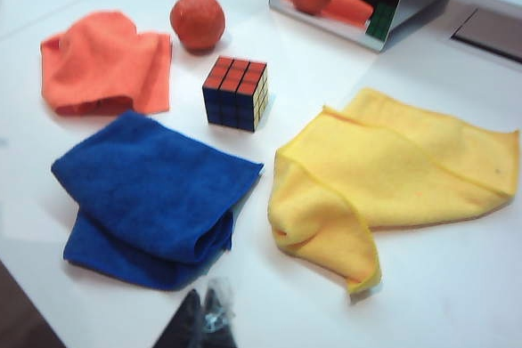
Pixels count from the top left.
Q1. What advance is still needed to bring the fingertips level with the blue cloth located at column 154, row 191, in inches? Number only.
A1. 9.1

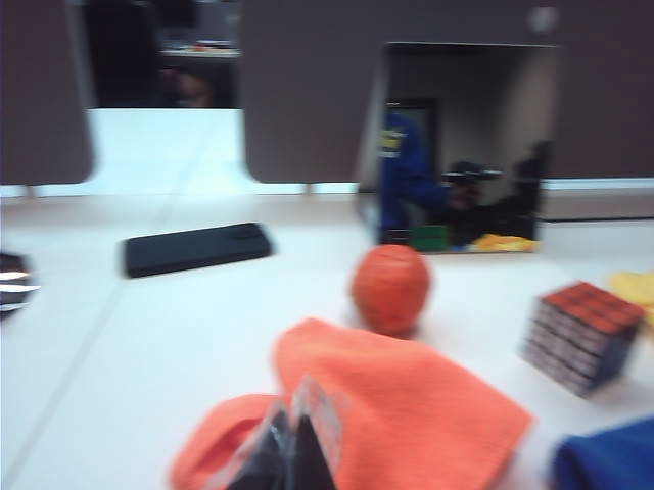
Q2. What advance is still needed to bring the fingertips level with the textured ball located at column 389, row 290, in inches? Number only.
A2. 9.4

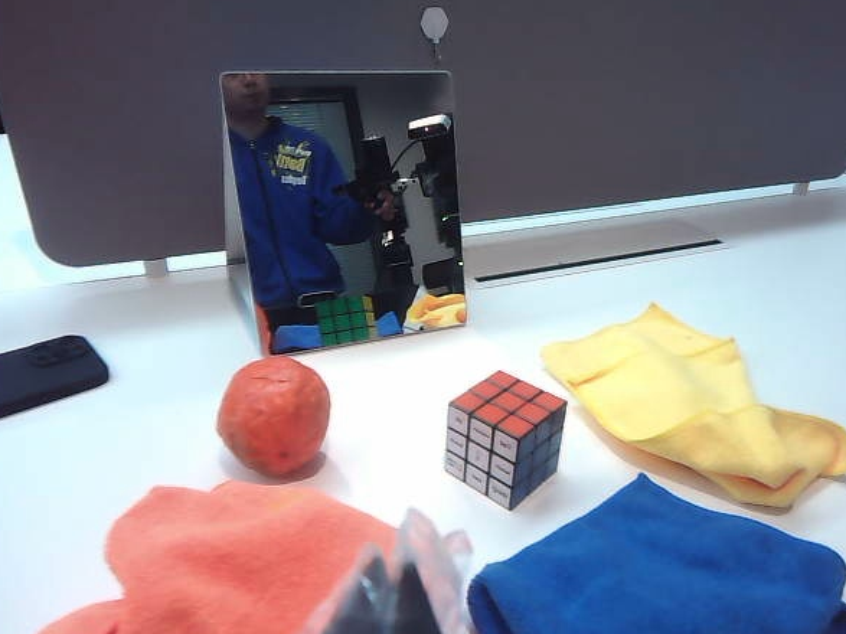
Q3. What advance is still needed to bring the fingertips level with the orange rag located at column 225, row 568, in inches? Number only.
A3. 5.7

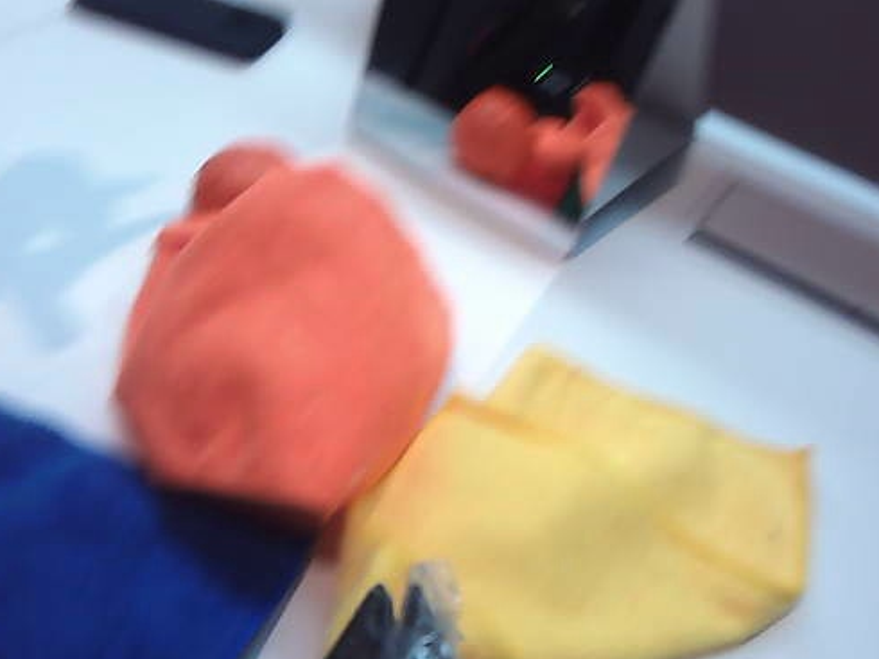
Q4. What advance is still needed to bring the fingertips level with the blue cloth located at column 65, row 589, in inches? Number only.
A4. 5.8

